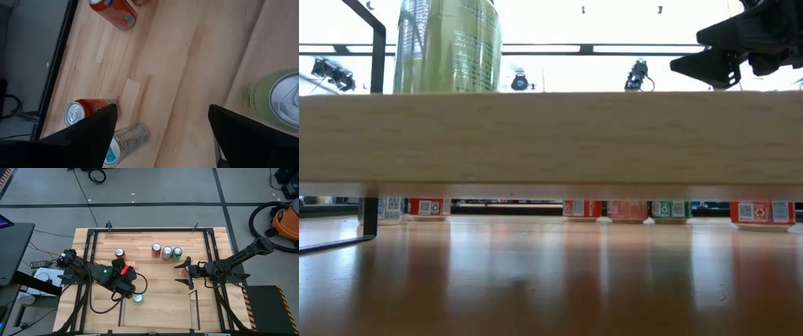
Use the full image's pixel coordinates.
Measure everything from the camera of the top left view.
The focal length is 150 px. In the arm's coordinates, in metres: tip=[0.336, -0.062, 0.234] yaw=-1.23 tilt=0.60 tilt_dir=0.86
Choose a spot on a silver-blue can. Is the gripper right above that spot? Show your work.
Silver-blue can: pixel (126, 140)
Going straight down, the gripper lands at: (191, 110)
Error right in the picture ≈ -0.104 m
Error up in the picture ≈ -0.050 m
Picture right, in the arm's axes = (cos(yaw), sin(yaw)) = (cos(-1.23), sin(-1.23)) = (0.334, -0.942)
Picture up, in the arm's axes = (-sin(yaw), cos(yaw)) = (0.942, 0.334)
Move = error right * picture right + error up * picture up = -0.104 * (0.334, -0.942) + (-0.050) * (0.942, 0.334) = (-0.082, 0.081) m
New position = tip + move = (0.336, -0.062) + (-0.082, 0.081) = (0.254, 0.019) m
Length of the move = sqrt((-0.082)^2 + 0.081^2) = 0.115 m
Lined up (within 0.02 m)? 0.115 >= 0.02, so no
